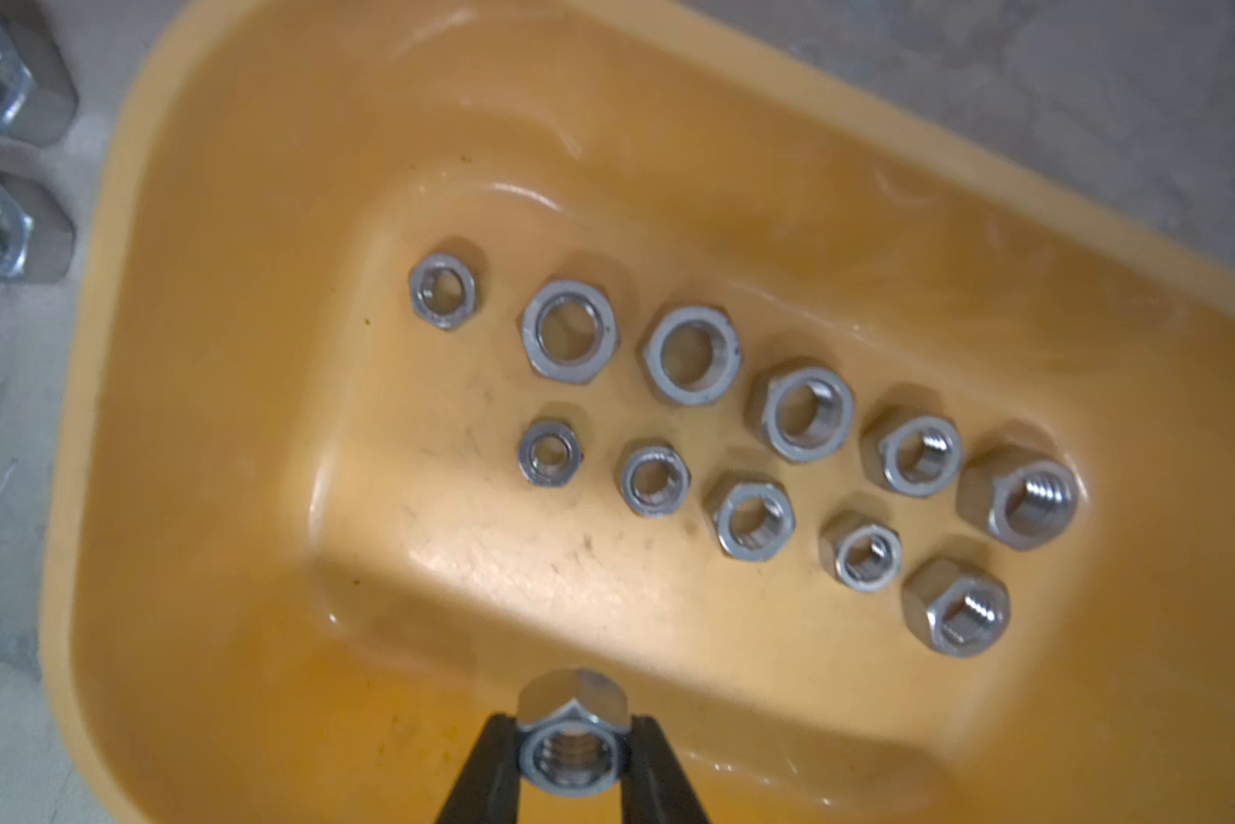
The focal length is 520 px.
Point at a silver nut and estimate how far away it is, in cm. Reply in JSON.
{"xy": [956, 602], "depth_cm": 15.8}
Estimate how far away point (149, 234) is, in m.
0.082
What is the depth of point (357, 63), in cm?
9.0
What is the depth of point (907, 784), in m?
0.176
